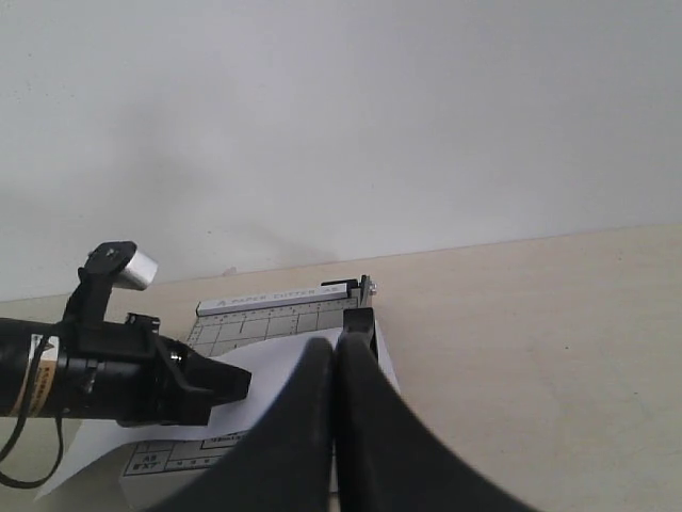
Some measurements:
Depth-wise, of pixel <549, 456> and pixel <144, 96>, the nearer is pixel <549, 456>.
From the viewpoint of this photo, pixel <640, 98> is 0.591 m away.
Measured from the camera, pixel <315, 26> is 0.579 m away.
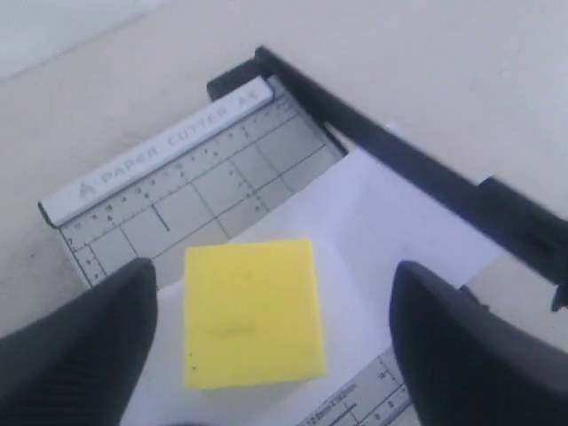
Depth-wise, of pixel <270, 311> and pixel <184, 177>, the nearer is pixel <270, 311>.
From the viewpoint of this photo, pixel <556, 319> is 0.293 m away.
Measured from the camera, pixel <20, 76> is 0.348 m away.
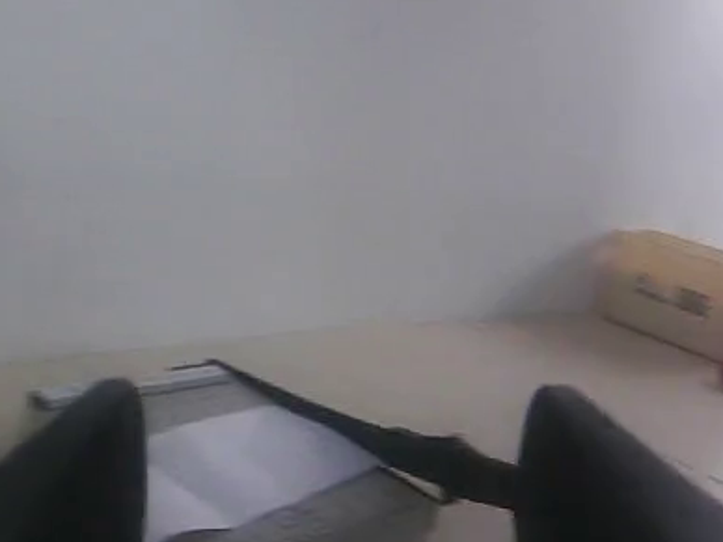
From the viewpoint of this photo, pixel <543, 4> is 1.137 m away.
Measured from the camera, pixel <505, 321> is 1.270 m away.
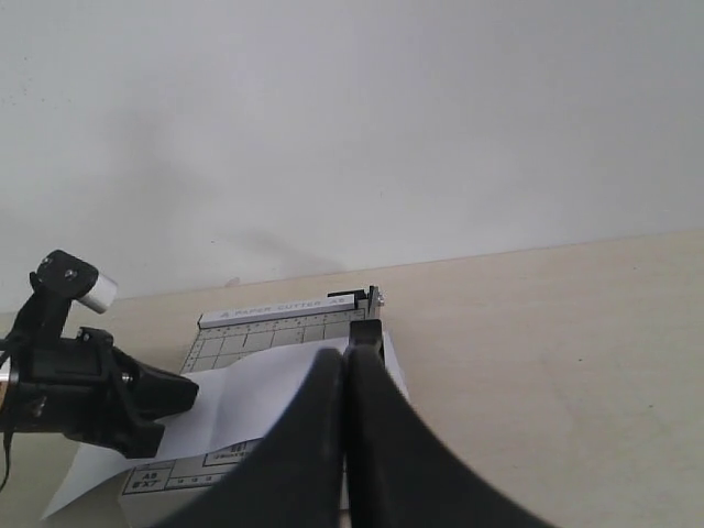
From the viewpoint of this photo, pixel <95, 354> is 0.383 m away.
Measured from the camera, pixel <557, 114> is 0.606 m away.
